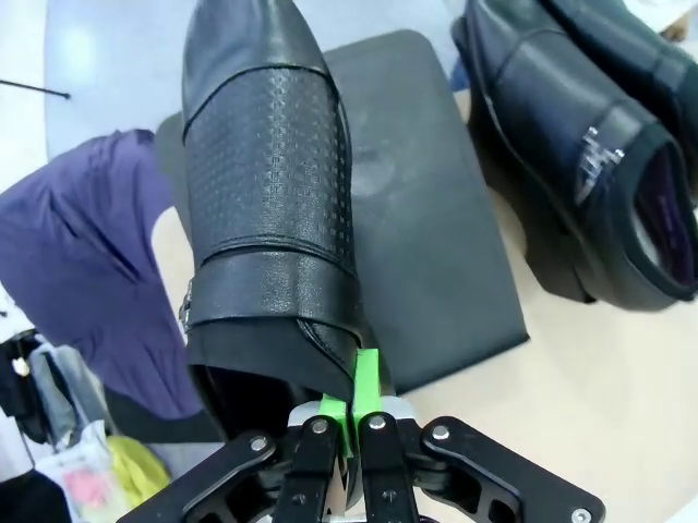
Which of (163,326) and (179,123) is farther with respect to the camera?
(163,326)

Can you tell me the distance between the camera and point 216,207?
0.128 meters

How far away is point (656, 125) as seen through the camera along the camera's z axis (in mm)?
170

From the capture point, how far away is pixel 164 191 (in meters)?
0.542

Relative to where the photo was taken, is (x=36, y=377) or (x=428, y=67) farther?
(x=36, y=377)

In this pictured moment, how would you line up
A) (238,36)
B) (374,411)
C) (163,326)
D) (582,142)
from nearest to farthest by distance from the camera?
(374,411) → (238,36) → (582,142) → (163,326)

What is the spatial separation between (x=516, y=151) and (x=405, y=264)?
113 millimetres

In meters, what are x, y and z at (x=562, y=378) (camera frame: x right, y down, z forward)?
(0.210, 0.110, 0.345)

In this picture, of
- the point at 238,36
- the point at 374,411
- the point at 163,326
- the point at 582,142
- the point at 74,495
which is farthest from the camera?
the point at 74,495

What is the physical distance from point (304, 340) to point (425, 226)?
0.563 feet

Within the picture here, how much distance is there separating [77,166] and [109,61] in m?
1.365

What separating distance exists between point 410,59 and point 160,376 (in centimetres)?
82.9

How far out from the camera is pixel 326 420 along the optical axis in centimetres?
10.9

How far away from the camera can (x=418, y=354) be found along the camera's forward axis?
0.924 feet

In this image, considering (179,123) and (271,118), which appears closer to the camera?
(271,118)

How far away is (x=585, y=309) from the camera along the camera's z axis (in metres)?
0.348

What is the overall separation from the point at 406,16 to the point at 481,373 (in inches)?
48.62

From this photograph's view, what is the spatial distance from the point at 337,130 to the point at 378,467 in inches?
4.46

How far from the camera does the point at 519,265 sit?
354 mm

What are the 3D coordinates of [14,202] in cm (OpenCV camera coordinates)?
(-60.2, -11.9, 51.1)

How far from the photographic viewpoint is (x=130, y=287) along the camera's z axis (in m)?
0.731

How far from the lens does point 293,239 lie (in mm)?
124

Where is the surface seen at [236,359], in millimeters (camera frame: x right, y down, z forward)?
(-35, 28, 114)
